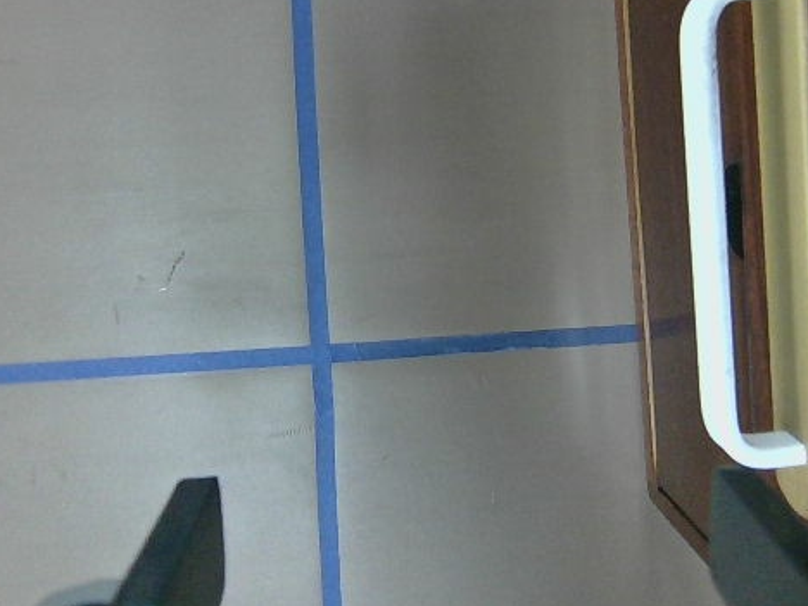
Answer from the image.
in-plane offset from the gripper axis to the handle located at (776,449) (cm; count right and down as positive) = [12, 4]
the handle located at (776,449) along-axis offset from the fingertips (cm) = 11
